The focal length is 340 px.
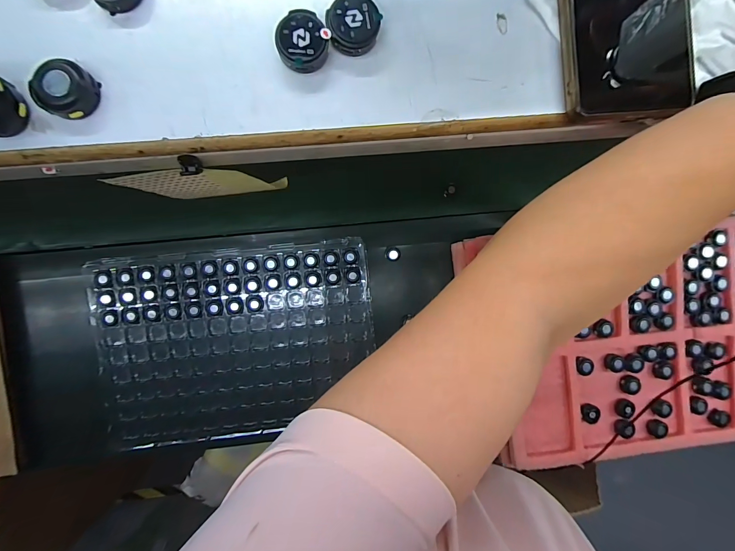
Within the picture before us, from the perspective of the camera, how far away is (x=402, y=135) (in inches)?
8.42

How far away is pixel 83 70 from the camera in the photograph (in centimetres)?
19.0

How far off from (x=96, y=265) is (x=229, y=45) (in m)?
0.635

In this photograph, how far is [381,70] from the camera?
8.17 inches

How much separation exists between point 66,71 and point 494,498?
40.1cm

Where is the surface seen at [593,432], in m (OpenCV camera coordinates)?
(0.378, 0.263, 0.569)

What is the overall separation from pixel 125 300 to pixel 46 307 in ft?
0.701

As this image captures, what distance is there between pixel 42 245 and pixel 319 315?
563 mm

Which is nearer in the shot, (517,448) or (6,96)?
(6,96)

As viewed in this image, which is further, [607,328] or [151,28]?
[607,328]

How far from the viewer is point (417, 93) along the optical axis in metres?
0.209

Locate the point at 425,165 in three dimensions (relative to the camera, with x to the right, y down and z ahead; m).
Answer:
(0.112, -0.211, 0.651)

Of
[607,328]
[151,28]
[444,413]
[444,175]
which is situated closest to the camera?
[444,413]

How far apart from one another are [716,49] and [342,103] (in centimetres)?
23.6

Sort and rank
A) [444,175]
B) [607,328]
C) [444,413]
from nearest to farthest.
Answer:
[444,413] → [607,328] → [444,175]

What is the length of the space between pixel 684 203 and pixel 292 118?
21.1 cm

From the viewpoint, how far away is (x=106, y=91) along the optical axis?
0.650 feet

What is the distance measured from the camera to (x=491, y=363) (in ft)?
0.504

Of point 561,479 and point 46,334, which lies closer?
point 46,334

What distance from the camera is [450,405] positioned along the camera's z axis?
0.148 metres

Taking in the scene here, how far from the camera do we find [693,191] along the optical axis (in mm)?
164

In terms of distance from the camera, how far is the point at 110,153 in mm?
203

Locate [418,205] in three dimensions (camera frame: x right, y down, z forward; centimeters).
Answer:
(10.2, -14.0, 67.8)
